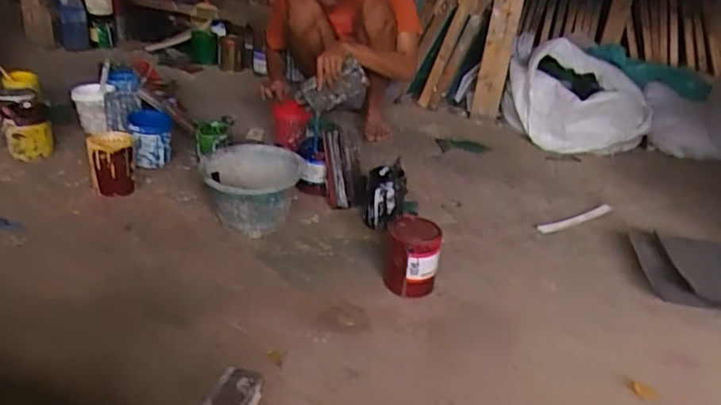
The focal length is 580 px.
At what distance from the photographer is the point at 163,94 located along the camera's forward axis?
166.5 cm

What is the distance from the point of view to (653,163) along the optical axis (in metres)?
1.829

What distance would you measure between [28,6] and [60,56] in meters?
0.287

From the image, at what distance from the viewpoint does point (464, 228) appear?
145.0cm

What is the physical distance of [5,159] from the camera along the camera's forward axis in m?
1.453

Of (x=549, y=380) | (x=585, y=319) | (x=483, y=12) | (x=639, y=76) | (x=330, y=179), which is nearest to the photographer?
(x=549, y=380)

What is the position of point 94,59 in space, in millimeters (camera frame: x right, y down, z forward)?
(-844, -455, 1857)

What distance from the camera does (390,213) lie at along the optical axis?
54.84 inches

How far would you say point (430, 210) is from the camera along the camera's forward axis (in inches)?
60.90

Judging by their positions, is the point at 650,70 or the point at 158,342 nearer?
the point at 158,342

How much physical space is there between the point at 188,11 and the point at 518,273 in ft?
5.578

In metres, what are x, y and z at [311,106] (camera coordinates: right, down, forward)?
(-0.144, -0.284, 1.717)

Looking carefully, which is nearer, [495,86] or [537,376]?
[537,376]

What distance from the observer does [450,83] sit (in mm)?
2084

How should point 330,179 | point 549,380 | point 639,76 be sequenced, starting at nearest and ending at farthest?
point 549,380 → point 330,179 → point 639,76

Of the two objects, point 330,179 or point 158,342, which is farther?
point 330,179

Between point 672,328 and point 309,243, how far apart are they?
77.5 centimetres

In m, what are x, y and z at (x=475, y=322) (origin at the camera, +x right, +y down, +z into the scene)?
(0.227, 0.236, 1.154)

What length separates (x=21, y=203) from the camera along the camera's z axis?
52.27 inches

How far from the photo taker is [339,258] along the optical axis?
131.8 cm

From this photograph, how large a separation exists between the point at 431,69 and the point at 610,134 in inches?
24.45

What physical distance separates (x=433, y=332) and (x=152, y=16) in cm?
176.1

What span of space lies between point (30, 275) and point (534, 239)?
1117 mm
